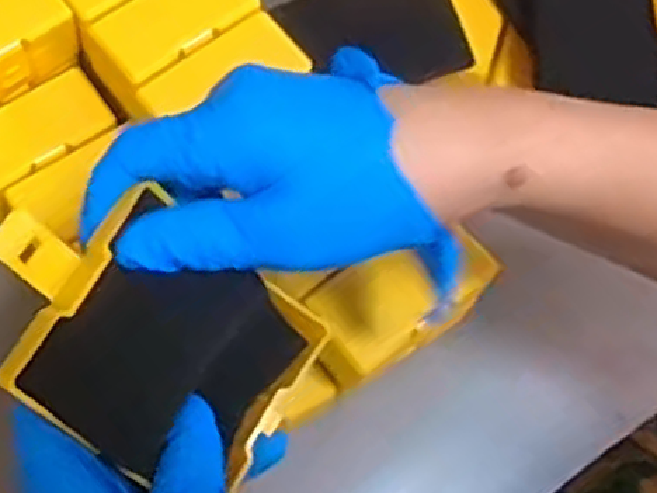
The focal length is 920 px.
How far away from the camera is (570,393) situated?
0.494m

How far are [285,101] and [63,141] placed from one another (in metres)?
0.212

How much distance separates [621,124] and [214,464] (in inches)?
6.72

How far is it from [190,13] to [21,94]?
101 mm

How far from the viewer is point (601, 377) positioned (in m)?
0.503

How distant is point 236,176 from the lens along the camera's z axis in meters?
0.284

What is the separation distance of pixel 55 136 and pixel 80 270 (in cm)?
19.1

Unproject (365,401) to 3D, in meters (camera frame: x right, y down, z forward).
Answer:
(0.017, 0.075, 0.458)

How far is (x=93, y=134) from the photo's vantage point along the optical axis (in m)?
0.465

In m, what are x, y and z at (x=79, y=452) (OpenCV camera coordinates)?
(-0.079, 0.066, 0.286)

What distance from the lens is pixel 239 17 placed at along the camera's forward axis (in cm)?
45.3

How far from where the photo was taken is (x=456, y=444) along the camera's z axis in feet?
1.526

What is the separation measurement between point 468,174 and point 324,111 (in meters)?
0.048

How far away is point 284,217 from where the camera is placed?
0.287 m

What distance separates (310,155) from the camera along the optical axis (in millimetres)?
284

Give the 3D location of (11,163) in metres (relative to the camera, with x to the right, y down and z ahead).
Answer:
(-0.162, -0.042, 0.451)

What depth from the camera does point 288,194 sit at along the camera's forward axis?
28.5 cm
